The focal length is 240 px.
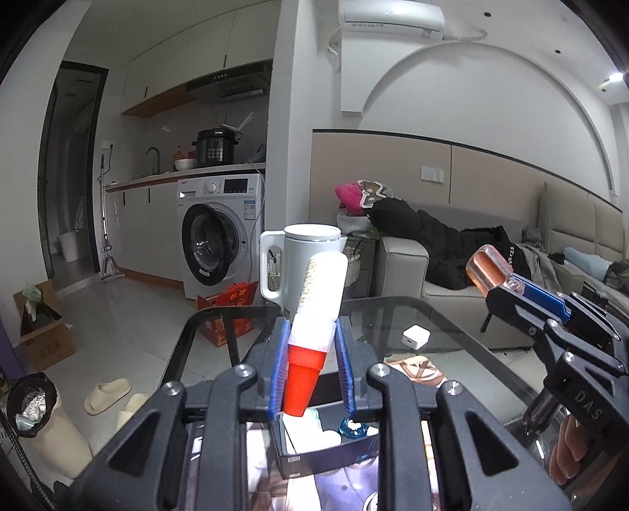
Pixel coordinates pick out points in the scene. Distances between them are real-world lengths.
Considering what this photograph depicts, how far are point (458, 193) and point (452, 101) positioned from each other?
758mm

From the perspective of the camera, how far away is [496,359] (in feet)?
1.29

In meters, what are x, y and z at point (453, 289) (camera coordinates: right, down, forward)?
(0.649, 0.129, 0.985)

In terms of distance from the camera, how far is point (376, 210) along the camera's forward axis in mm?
1197

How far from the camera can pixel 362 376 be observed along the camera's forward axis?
0.246 ft

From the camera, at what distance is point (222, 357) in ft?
1.52

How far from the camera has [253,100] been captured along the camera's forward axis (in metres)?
1.65

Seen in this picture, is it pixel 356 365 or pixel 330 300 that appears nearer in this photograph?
pixel 356 365

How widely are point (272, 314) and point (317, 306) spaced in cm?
52.4

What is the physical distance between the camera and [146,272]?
5.709ft

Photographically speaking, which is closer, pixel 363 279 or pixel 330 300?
pixel 330 300

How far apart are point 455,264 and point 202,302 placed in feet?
4.07

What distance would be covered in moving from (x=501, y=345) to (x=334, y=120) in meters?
1.85

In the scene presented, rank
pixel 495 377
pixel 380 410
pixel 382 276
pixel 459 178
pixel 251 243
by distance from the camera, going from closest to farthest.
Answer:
pixel 380 410 → pixel 495 377 → pixel 382 276 → pixel 251 243 → pixel 459 178

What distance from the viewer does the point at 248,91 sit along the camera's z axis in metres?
1.58

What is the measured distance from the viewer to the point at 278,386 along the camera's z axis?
0.256 feet

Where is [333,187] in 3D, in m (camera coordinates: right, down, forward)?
(0.144, -0.537, 1.686)
